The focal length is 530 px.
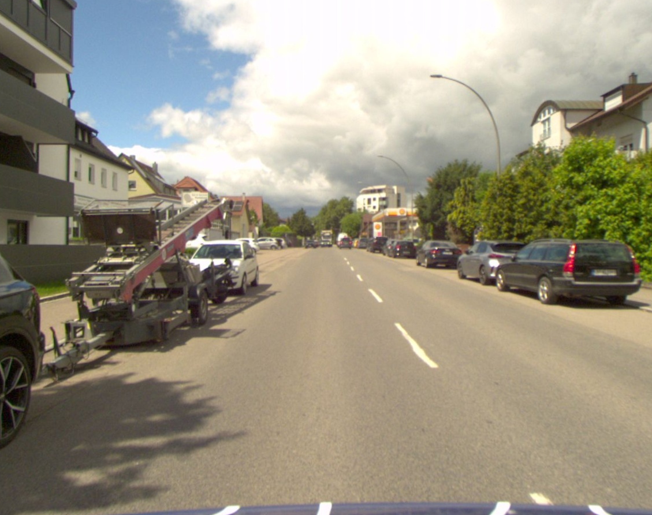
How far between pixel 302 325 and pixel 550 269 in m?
5.62

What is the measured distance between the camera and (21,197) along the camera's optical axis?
54.6 ft

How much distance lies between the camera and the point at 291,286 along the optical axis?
1778 centimetres

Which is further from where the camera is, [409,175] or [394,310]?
[409,175]

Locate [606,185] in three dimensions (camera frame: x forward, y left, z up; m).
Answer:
(16.85, -9.08, 2.32)

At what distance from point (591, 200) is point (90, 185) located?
31004mm

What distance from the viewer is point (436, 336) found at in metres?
8.62

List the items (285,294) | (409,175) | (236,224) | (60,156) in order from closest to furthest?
(285,294) → (60,156) → (409,175) → (236,224)

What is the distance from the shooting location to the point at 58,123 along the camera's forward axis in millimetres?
19038

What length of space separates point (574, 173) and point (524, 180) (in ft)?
31.0

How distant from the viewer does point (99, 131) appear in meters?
38.3

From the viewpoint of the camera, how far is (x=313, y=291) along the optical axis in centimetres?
1594

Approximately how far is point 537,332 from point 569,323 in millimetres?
1386

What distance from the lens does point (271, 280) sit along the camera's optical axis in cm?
1994

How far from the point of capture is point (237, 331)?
9600 millimetres

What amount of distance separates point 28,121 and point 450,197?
28335 mm

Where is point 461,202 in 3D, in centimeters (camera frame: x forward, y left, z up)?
(3655, -953, 383)

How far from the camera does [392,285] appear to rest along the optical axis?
1738 cm

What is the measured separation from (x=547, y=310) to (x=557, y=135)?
3364 cm

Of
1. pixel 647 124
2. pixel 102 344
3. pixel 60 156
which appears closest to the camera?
pixel 102 344

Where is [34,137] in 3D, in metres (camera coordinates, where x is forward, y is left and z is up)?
(18.61, 10.32, 4.28)

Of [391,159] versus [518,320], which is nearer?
[518,320]

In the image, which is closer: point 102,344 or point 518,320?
point 102,344
